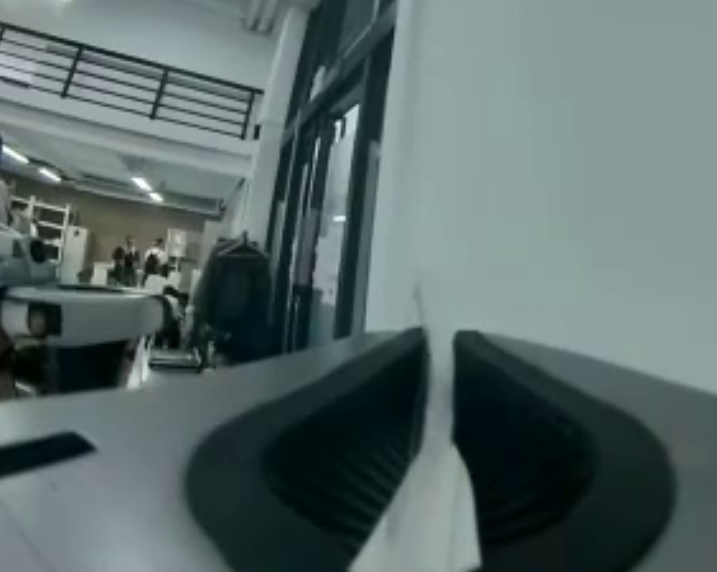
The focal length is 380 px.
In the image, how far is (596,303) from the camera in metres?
0.44

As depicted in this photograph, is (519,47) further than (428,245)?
No

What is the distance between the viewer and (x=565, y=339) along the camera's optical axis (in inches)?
19.10

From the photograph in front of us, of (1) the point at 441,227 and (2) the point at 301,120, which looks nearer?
(1) the point at 441,227

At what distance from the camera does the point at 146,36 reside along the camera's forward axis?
4.75 metres

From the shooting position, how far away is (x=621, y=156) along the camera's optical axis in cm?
38.0

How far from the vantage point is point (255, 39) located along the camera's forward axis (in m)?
5.26

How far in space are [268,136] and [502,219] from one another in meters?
4.50

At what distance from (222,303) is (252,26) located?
4545mm

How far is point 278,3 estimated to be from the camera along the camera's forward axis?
4.58m

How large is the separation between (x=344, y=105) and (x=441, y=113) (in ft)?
6.34

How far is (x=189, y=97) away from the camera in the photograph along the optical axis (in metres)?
5.07

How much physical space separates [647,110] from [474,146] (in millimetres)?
359

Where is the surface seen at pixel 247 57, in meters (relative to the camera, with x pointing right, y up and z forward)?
(-1.867, 3.339, 5.237)

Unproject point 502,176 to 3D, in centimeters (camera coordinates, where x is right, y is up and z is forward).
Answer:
(23.8, 17.4, 59.6)

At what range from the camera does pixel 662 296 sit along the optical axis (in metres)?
0.35

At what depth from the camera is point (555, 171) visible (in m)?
0.48

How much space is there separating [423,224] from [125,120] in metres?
5.47

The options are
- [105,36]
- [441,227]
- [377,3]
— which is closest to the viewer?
[441,227]

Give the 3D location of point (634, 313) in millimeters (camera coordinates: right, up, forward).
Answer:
(306, -53, 385)

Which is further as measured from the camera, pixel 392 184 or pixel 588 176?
pixel 392 184

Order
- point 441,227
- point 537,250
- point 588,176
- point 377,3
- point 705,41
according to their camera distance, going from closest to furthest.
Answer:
1. point 705,41
2. point 588,176
3. point 537,250
4. point 441,227
5. point 377,3

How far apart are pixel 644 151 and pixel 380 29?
1.92m
